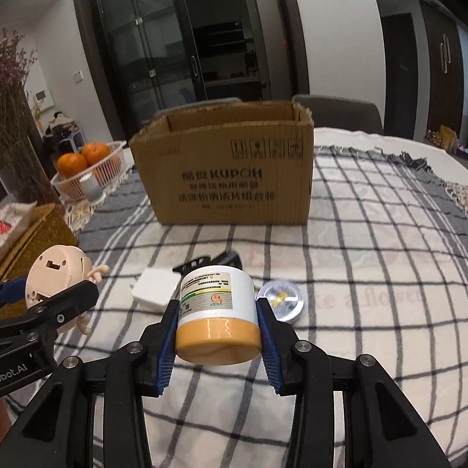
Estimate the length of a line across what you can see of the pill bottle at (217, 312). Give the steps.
True span ~ 3.5 cm
Edge pixels: (179, 312), (256, 312)
Apparent span = 256 - 179 = 77 px
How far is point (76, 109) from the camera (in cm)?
135.4
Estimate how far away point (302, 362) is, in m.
0.07
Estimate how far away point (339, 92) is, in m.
1.03
